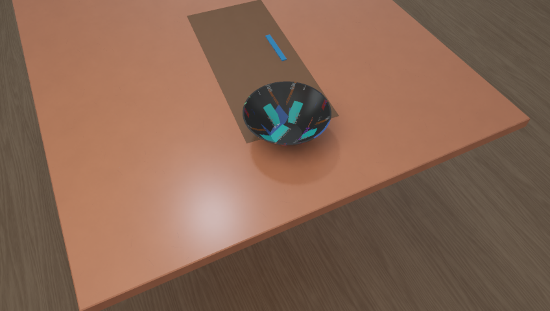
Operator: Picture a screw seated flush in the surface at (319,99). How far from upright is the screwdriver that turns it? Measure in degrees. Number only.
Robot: 57
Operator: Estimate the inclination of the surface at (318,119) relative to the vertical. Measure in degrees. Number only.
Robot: 38
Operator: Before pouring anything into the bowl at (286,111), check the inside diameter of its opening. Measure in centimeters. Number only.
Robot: 18
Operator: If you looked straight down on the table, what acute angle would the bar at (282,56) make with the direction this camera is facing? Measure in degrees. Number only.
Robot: 23
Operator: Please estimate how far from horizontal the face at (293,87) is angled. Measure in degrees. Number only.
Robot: 58
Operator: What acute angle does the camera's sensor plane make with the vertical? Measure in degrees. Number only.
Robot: 51
